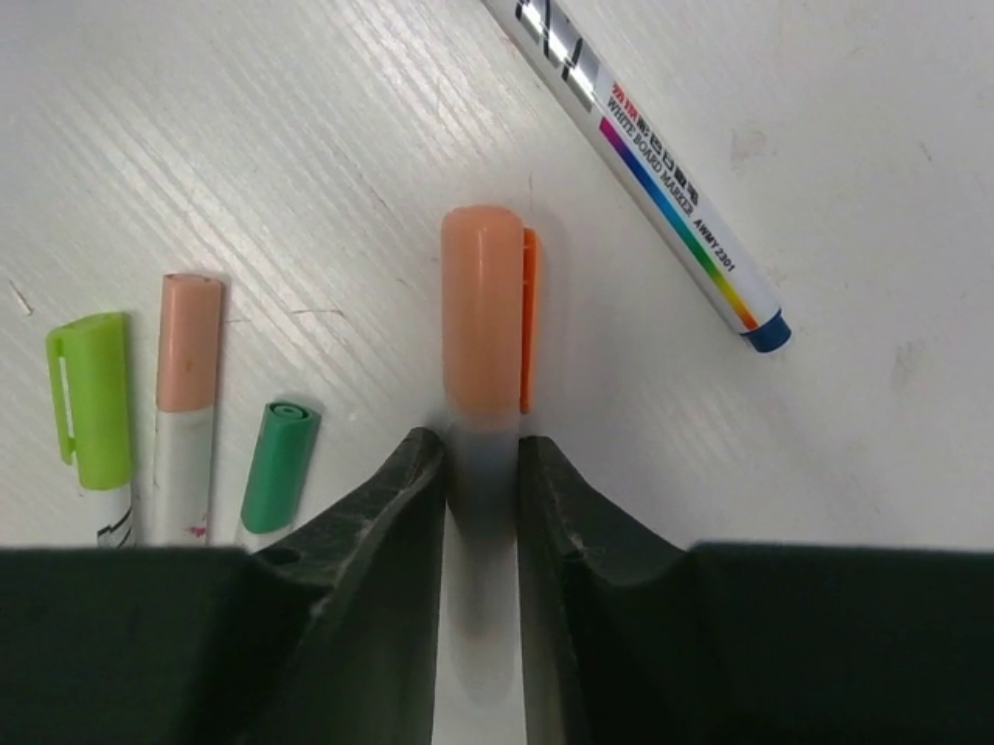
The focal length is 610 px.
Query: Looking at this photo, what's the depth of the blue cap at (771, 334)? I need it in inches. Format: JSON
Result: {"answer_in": 5.3}
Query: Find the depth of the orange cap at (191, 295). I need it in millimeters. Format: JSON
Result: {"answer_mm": 134}
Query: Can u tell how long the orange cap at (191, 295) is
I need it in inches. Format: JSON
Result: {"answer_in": 1.2}
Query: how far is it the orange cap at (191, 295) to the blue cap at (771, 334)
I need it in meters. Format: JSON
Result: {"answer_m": 0.129}
